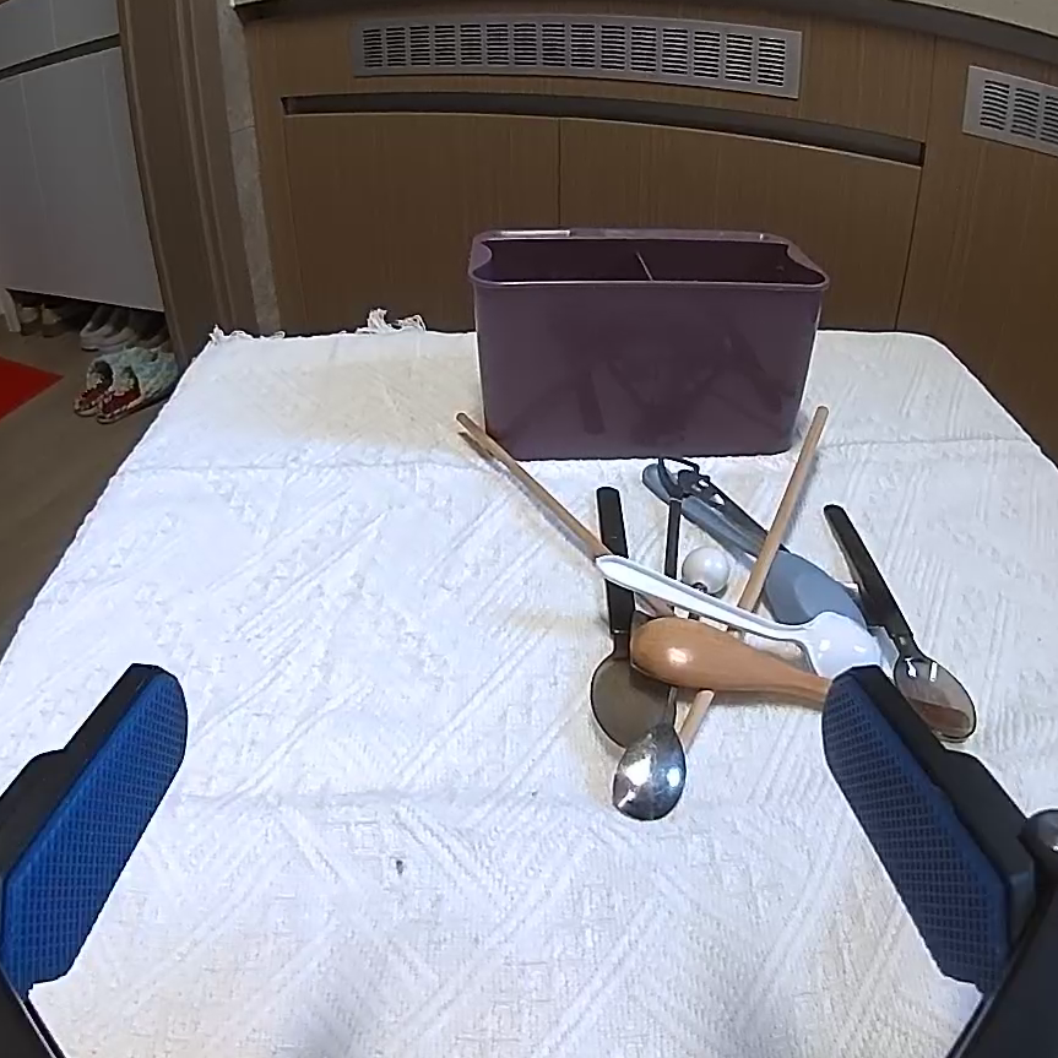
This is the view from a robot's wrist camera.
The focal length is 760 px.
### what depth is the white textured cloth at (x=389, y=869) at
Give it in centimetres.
Maybe 22.1 centimetres.

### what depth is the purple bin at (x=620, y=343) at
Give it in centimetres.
Maybe 37.8 centimetres.

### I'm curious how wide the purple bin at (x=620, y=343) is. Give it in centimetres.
About 17.8 centimetres, judging by the image.

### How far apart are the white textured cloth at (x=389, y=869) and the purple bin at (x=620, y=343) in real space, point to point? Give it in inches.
It's about 10.5 inches.

